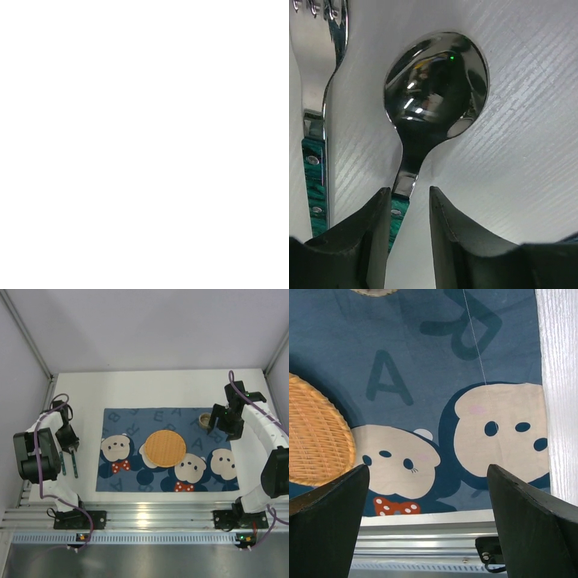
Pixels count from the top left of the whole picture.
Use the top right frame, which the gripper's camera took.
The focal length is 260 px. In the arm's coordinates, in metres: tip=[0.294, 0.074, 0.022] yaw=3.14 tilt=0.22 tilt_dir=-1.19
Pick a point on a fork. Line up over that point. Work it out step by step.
Fork: pixel (314, 100)
Where the gripper would land: (409, 191)
Gap right in the image: about -0.045 m
Gap up in the image: about 0.055 m
Image right, in the arm's axes = (cos(yaw), sin(yaw)) = (cos(3.14), sin(3.14)) = (-1.000, 0.002)
Image up, in the arm's axes = (-sin(yaw), cos(yaw)) = (-0.002, -1.000)
Move = gap right * image right + gap up * image up = -0.045 * (-1.000, 0.002) + 0.055 * (-0.002, -1.000) = (0.045, -0.055) m
Target = tip + move = (0.294, 0.074) + (0.045, -0.055) = (0.339, 0.019) m
Distance to move = sqrt(0.045^2 + (-0.055)^2) = 0.071 m
Lined up already (within 0.02 m)? 0.071 >= 0.02, so no
